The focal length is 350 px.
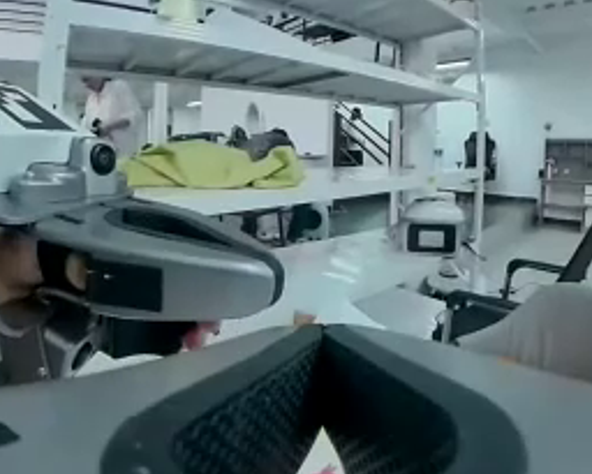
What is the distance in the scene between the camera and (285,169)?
1079 millimetres

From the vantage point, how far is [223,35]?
830 mm

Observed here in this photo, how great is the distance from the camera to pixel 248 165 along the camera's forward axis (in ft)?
3.412

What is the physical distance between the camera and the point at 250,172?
1.030m

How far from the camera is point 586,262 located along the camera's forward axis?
102.7cm

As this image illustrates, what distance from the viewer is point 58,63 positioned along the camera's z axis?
0.621 m

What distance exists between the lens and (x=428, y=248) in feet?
5.681
